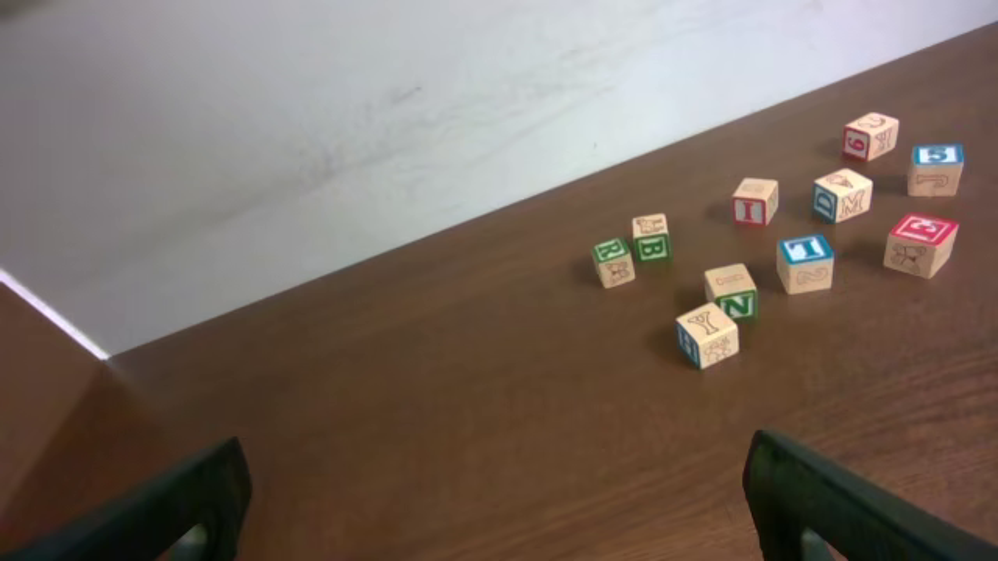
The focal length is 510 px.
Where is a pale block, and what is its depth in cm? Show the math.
Pixel: (705, 328)
Edges: (680, 347), (734, 322)
Size in pixels = sqrt((734 - 680)^2 + (347 - 322)^2) = 60 px
Physical size: about 4.2 cm
Distance from the camera = focal length * physical size / size in pixels = 510 * 4.2 / 60 = 35.7 cm
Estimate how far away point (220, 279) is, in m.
0.633
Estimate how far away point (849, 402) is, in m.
0.313
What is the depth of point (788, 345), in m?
0.357
